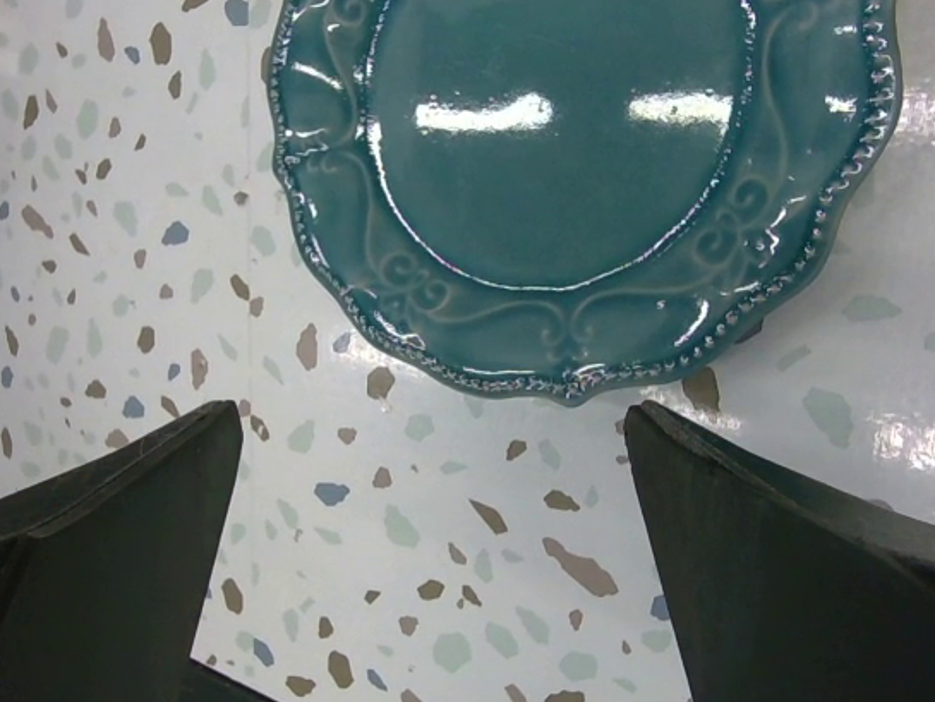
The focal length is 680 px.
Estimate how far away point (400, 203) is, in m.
0.254
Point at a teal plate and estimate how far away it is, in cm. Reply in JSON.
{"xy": [577, 151], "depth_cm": 22.1}
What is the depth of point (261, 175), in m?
0.296
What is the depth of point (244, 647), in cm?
34.9
